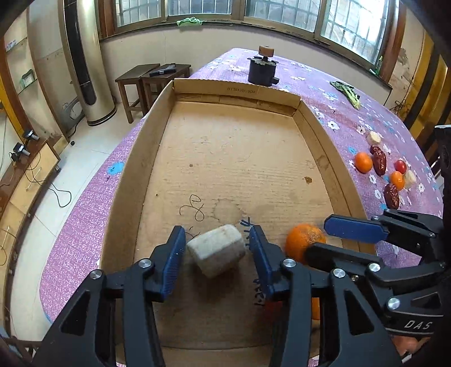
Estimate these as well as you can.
[request] How far from the camera would you say the pale block located at (x=216, y=253) is (mm)? Answer in JSON.
[reply] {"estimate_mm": 98}
[request] Width across the pale block located at (x=216, y=253), please. [mm] Answer in JSON.
[reply] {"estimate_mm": 32}
[request] What's the distance between the pale block located at (x=216, y=253) and the cardboard tray located at (x=135, y=175) (mm)? Answer in JSON.
[reply] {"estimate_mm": 88}
[request] Compute the depth of the cardboard tray located at (x=135, y=175) in camera coordinates. [mm] Answer in JSON.
[reply] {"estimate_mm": 131}
